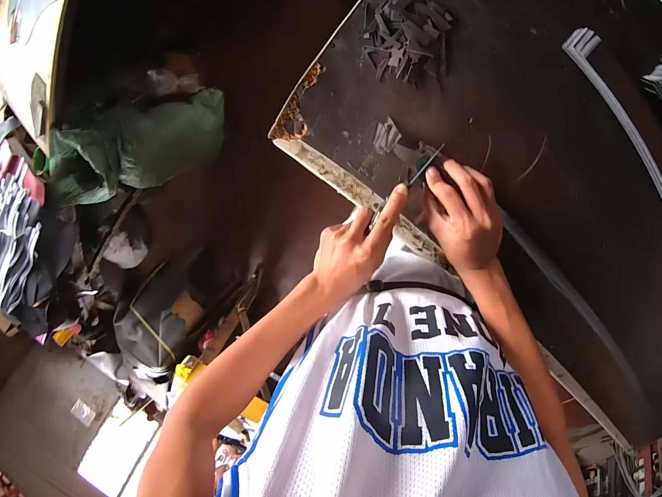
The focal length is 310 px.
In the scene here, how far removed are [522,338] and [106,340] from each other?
305.5 centimetres

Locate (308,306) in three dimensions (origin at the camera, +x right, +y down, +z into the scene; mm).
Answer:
(-27, 70, 372)

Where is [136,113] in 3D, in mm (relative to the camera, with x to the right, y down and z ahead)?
(-788, -547, 989)

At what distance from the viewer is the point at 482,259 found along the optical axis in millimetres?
327

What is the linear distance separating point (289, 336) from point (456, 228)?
227mm

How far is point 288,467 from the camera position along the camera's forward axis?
159 millimetres

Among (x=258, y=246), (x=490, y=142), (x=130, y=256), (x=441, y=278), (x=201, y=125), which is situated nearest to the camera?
(x=490, y=142)

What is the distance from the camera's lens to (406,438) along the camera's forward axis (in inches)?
7.19

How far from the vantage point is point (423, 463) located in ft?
0.51

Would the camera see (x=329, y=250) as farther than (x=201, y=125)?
No

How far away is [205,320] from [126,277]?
1586mm

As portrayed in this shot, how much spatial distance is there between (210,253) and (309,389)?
1.86 meters

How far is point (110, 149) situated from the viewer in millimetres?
900

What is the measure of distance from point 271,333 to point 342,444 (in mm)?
201

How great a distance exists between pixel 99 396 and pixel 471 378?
3.44m

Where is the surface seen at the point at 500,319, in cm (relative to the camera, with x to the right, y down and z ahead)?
(19.8, 8.3, 32.1)

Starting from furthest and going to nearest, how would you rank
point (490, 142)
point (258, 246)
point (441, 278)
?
point (258, 246) > point (441, 278) > point (490, 142)

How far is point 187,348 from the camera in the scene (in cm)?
144.8

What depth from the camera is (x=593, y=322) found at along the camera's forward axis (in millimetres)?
359

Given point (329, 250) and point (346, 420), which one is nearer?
point (346, 420)

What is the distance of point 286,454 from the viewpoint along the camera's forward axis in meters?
0.17

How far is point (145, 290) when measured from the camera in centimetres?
154.7

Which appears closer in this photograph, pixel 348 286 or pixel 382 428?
pixel 382 428
